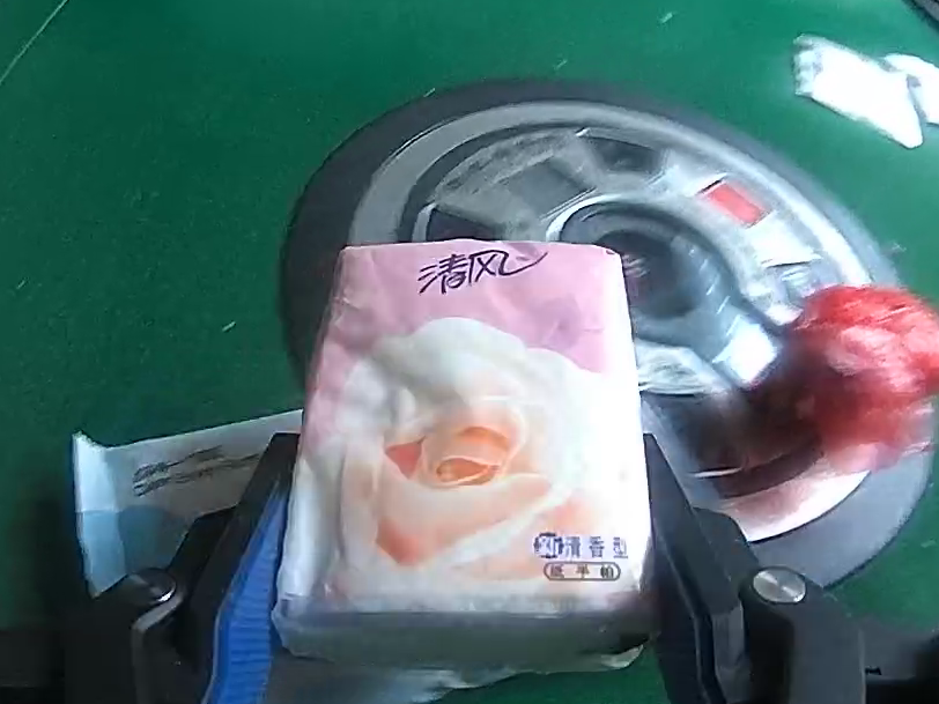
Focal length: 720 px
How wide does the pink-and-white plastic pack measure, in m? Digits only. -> 0.053
